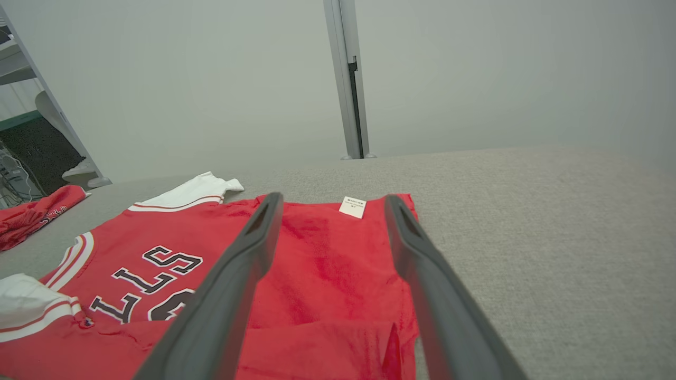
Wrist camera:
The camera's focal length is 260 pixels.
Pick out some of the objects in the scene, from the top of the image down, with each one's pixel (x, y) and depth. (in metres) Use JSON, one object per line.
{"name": "red jersey", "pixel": [332, 302], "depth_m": 0.196}
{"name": "red cloth", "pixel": [343, 349], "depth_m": 0.155}

